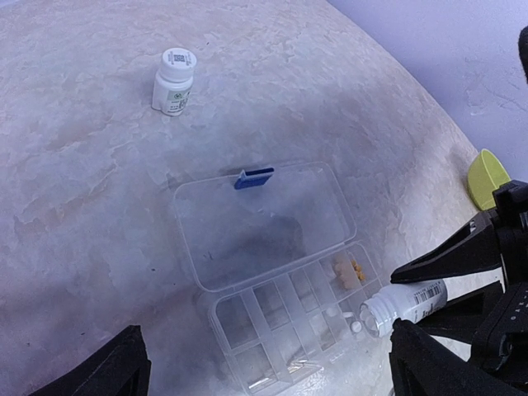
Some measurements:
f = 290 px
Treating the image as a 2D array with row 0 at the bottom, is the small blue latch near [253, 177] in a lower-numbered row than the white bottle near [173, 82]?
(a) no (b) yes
(b) yes
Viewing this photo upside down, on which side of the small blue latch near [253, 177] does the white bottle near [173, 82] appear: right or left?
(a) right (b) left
(a) right
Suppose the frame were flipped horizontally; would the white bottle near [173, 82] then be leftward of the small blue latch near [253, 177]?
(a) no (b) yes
(a) no
